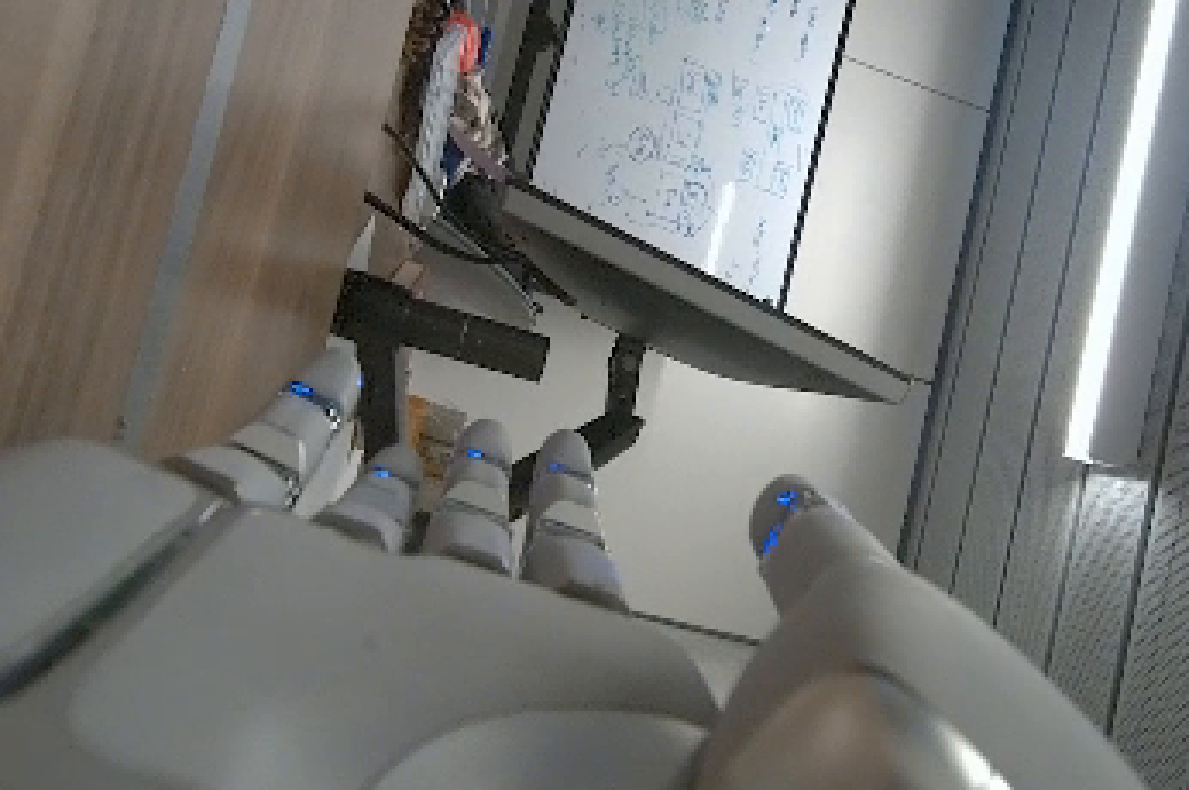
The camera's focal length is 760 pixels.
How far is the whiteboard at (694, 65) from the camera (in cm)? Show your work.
Actual span ~ 76.0 cm
Opposite edges: (569, 33), (828, 101)
Span in pixels = sqrt((828 - 569)**2 + (101 - 33)**2) = 268 px
Distance = focal length * actual span / span in pixels = 760 * 76.0 / 268 = 215.5 cm
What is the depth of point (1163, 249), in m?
1.72
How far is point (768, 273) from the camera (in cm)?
216.1
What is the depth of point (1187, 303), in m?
1.68
